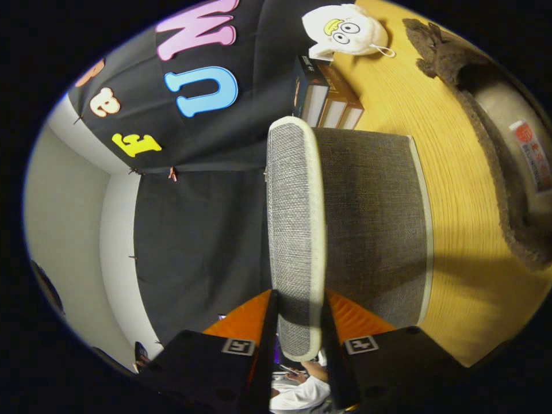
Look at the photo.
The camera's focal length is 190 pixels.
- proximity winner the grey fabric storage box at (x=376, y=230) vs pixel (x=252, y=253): The grey fabric storage box at (x=376, y=230).
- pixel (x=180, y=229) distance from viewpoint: 115 cm.
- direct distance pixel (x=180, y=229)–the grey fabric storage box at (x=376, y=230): 124 cm.
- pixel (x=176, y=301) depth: 99 cm.
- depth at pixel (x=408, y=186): 17 cm.
